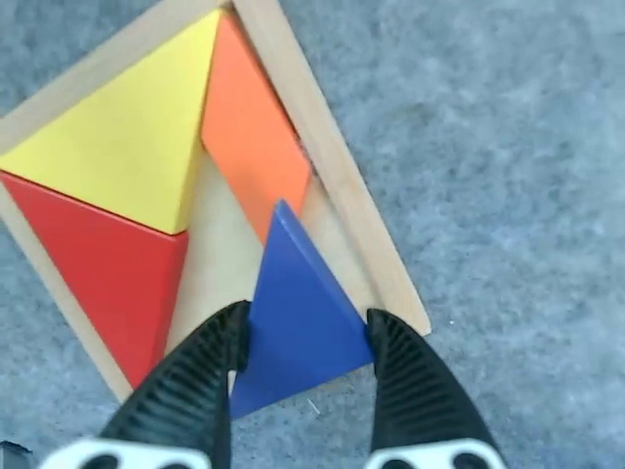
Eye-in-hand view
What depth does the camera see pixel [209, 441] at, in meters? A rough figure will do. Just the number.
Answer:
0.08
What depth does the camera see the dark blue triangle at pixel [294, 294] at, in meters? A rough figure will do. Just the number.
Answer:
0.11
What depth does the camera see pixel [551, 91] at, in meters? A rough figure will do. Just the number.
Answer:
0.12
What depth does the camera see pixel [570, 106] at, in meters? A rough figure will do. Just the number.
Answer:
0.12
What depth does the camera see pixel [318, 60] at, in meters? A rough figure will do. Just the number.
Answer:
0.13
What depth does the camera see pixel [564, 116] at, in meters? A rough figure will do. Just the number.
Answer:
0.12
